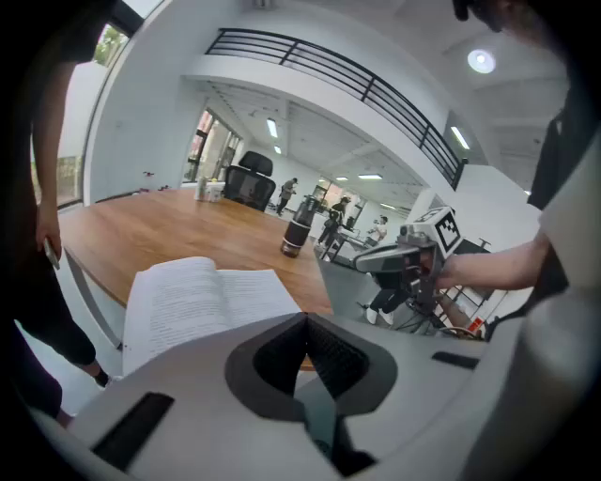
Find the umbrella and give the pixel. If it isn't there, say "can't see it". can't see it
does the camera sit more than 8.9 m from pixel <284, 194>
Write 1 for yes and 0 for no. 0
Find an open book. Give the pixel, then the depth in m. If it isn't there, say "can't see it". <203, 295>, 0.2 m
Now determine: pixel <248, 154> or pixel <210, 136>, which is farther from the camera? Pixel <210, 136>
